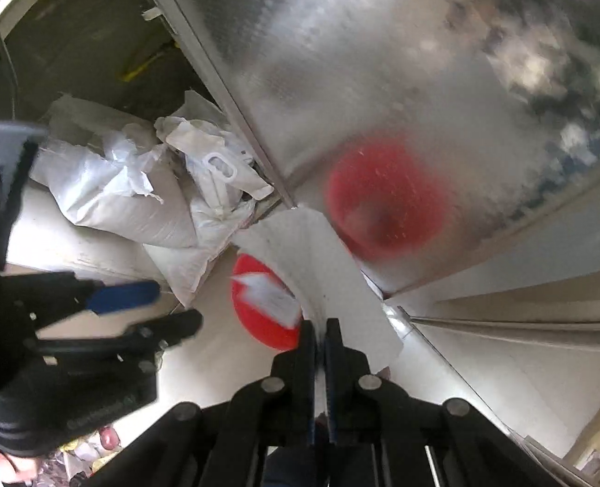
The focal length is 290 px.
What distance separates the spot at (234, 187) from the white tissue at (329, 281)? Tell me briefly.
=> Just about 48.1 cm.
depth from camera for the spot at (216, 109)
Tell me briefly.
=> About 42.4 cm.
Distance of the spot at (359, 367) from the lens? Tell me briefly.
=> Around 8.5 cm.
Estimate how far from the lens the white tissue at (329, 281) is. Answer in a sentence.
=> The camera is 13.7 cm from the white tissue at (329, 281).
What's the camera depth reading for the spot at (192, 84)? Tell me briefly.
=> About 41.8 cm from the camera.
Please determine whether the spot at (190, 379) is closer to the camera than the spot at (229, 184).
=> no
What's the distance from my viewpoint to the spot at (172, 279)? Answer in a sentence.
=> I'd say 60.4 cm.
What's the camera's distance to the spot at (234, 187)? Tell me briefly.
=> Roughly 57.4 cm.
